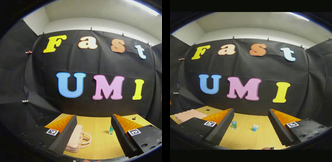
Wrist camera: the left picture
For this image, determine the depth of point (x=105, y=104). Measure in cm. 79 centimeters
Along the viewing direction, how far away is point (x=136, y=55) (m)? 0.73 meters
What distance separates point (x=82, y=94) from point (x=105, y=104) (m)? 0.31 meters
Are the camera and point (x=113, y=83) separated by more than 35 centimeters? yep
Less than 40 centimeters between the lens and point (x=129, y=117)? nope
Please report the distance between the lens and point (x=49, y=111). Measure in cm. 89 centimeters
